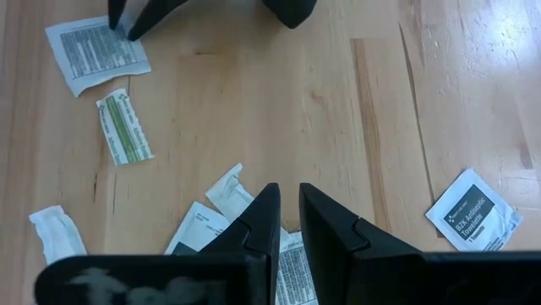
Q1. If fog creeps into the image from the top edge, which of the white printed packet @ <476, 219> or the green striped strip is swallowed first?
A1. the green striped strip

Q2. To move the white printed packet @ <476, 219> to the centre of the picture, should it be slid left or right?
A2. left

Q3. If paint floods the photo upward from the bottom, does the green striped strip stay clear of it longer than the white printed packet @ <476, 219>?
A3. yes

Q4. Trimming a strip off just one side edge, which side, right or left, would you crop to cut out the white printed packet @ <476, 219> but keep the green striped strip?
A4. right

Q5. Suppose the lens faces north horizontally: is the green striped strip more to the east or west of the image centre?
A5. west

